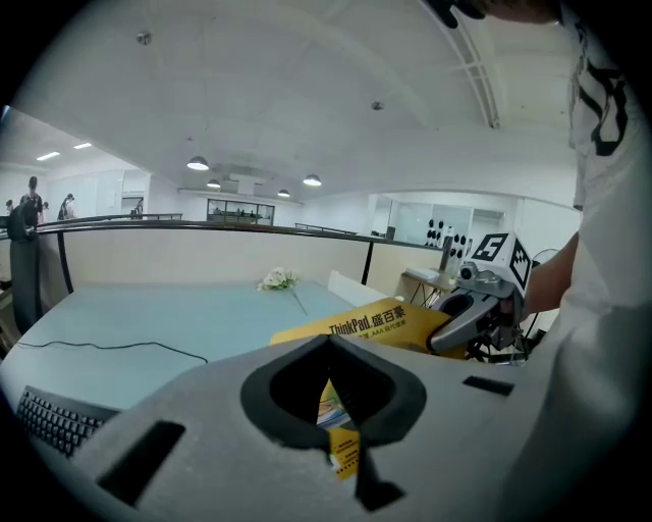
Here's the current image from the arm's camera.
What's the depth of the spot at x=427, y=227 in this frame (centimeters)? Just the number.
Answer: 440.5
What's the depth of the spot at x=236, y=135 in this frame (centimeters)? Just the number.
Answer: 306.6
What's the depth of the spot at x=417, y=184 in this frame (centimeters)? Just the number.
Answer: 285.4
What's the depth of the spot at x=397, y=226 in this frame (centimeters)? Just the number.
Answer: 525.6
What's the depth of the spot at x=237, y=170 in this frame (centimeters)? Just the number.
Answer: 503.5
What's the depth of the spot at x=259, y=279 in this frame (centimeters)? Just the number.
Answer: 72.6
